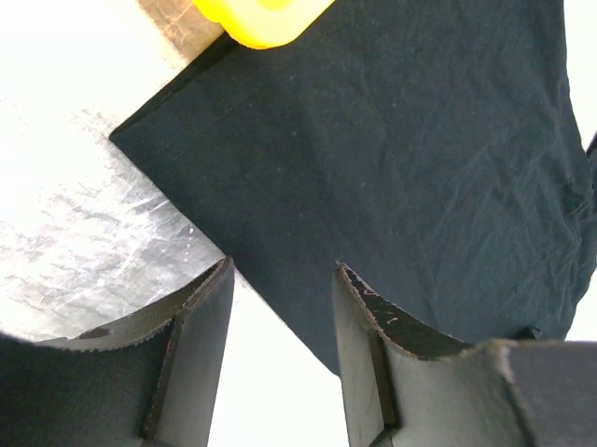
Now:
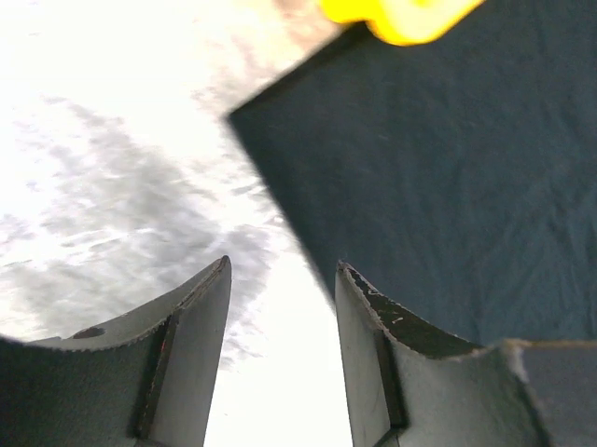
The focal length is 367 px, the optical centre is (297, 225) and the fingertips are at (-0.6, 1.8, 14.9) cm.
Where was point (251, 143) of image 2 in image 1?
[142, 158]
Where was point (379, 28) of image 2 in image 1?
[231, 35]
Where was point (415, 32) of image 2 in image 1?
[273, 36]
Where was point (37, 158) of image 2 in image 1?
out of view
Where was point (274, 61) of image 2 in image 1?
[156, 71]
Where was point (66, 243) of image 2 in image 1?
out of view
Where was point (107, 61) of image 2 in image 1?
out of view
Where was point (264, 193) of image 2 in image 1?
[167, 206]
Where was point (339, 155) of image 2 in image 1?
[243, 159]
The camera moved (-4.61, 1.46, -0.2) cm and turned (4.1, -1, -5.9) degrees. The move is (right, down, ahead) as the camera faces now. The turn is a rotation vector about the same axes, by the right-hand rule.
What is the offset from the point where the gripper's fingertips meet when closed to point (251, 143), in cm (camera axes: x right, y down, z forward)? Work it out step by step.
In image 1: (142, 158)
Lens distortion: small
Without the rotation = (142, 158) rotated by (-4.1, 1, 5.9) degrees = (157, 170)
Parallax in x = 157 - 251 = -94 px
Pixels from centre = 157 - 297 = -140 px
Depth = (focal length * move right - pixels from centre * move ahead) / parallax = (367 * (-4.61) - (-140) * (-0.2)) / (-94) = (-1691.87 - 28) / (-94) = -1719.87 / (-94) = 18.3 cm
Right of the camera = (x - centre x) * depth / focal length = (251 - 297) * 18.3 / 367 = -2.3 cm
Down from the camera = (y - centre y) * depth / focal length = (143 - 225) * 18.3 / 367 = -4.1 cm
Offset = (right, down, depth) - fingertips = (-2.3, -4.1, 18.3) - (-0.6, 1.8, 14.9) = (-1.7, -5.9, 3.4) cm
Would closing now pinch that exact spot? no
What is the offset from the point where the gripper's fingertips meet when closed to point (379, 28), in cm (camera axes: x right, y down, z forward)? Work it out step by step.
In image 1: (231, 35)
Lens distortion: small
Without the rotation = (231, 35) rotated by (-4.1, 1, 5.9) degrees = (258, 62)
Parallax in x = 258 - 379 = -121 px
Pixels from centre = 258 - 297 = -39 px
Depth = (focal length * move right - pixels from centre * move ahead) / parallax = (367 * (-4.61) - (-39) * (-0.2)) / (-121) = (-1691.87 - 7.8) / (-121) = -1699.67 / (-121) = 14.0 cm
Right of the camera = (x - centre x) * depth / focal length = (379 - 297) * 14.0 / 367 = 3.1 cm
Down from the camera = (y - centre y) * depth / focal length = (28 - 225) * 14.0 / 367 = -7.5 cm
Offset = (right, down, depth) - fingertips = (3.1, -7.5, 14.0) - (-0.6, 1.8, 14.9) = (3.7, -9.3, -0.9) cm
Would closing now pinch that exact spot? no
